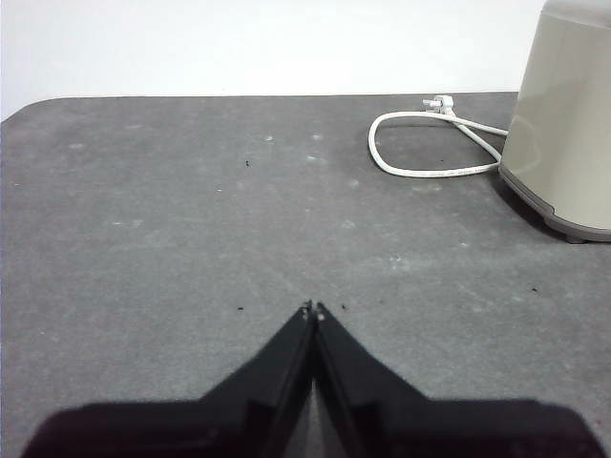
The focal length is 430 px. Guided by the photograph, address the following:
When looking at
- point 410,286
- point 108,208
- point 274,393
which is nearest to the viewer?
point 274,393

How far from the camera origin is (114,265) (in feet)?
1.119

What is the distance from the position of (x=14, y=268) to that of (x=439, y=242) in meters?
0.343

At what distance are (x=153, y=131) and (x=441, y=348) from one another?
1.571 ft

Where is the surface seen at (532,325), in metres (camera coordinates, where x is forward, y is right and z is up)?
(0.296, 0.149, -0.066)

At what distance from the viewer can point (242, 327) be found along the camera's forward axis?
0.289 meters

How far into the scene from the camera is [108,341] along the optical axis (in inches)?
10.93

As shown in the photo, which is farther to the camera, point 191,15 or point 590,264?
point 191,15

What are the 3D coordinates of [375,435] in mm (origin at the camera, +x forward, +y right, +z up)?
(58, 8, -27)

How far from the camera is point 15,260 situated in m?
0.345

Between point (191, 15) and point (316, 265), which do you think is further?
point (191, 15)

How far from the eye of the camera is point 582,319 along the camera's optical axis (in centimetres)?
30.2

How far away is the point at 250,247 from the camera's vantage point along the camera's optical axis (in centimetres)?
36.5

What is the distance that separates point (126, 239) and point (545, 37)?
0.394m

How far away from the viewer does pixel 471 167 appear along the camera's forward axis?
19.46 inches

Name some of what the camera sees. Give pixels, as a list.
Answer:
- white cord [420,154]

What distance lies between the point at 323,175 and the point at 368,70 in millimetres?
352

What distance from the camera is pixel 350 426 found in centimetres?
7.4
